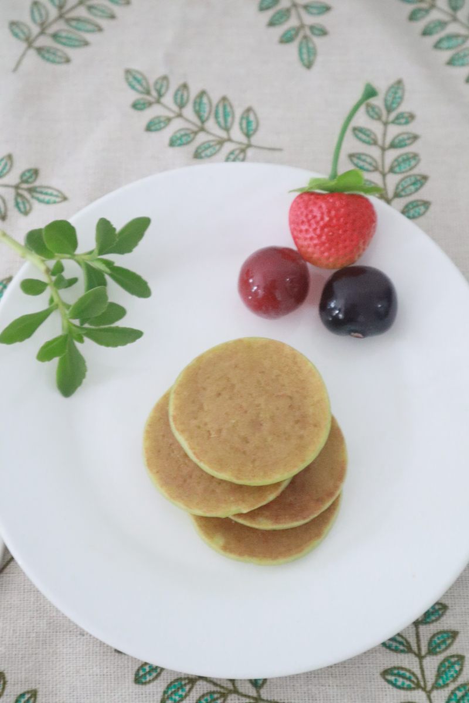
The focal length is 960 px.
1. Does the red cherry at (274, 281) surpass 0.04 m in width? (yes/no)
No
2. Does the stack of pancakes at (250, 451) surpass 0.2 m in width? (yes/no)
No
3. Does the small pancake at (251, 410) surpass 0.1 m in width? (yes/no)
No
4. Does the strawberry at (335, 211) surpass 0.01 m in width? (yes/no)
Yes
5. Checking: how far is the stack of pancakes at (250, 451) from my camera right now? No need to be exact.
Approx. 31 cm
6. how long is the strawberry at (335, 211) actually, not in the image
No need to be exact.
Approx. 7 cm
